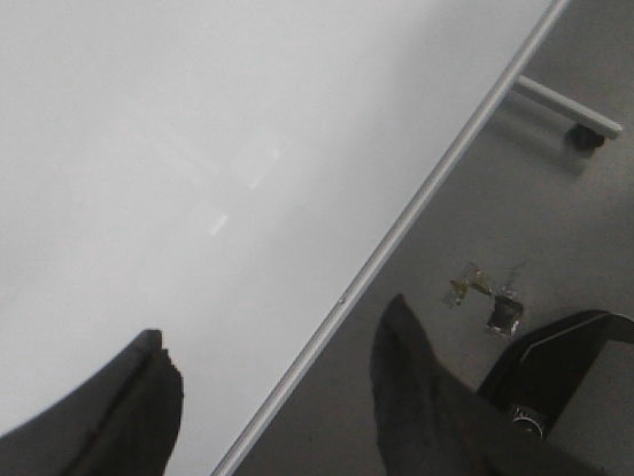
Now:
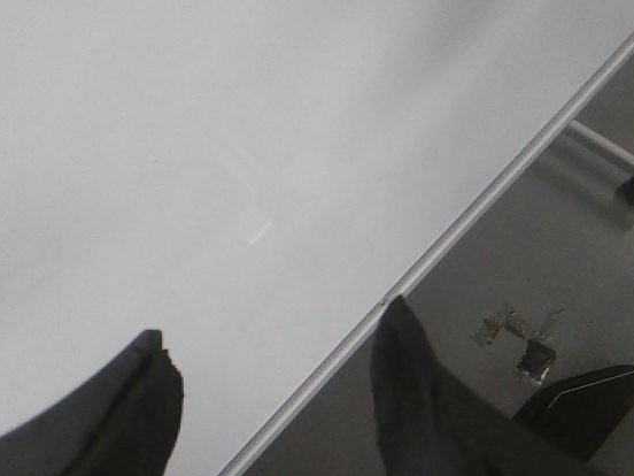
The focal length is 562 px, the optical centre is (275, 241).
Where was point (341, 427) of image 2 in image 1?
[325, 406]
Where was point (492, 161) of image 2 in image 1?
[436, 144]
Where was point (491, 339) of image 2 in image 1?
[459, 300]
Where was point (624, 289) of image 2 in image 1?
[581, 235]
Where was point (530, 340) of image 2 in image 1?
[497, 297]
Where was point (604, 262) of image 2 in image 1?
[560, 211]
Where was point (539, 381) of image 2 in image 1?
[509, 335]
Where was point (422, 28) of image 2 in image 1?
[348, 21]
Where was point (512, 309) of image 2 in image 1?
[477, 268]
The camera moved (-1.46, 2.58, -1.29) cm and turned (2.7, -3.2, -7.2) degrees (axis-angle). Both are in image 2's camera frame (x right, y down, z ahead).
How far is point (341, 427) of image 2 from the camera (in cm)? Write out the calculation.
Same point in image 1: (325, 406)
Lens distortion: small
Without the rotation = (325, 406) rotated by (-2.7, 3.2, 7.2) degrees = (334, 443)
Shift in y = 443 - 427 = 16 px
Pixels from centre = 443 - 241 = 202 px
Depth = (focal length · move down - pixels from centre · move ahead) / shift = (562 · 2.58 - 202 · (-1.29)) / 16 = (1449.96 - (-260.58)) / 16 = 1710.54 / 16 = 106.9 cm
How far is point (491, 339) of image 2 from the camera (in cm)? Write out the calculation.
Same point in image 1: (459, 300)
Lens distortion: small
Without the rotation = (459, 300) rotated by (-2.7, 3.2, 7.2) degrees = (485, 354)
Shift in y = 354 - 339 = 15 px
Pixels from centre = 354 - 241 = 113 px
Depth = (focal length · move down - pixels from centre · move ahead) / shift = (562 · 2.58 - 113 · (-1.29)) / 15 = (1449.96 - (-145.77)) / 15 = 1595.73 / 15 = 106.4 cm
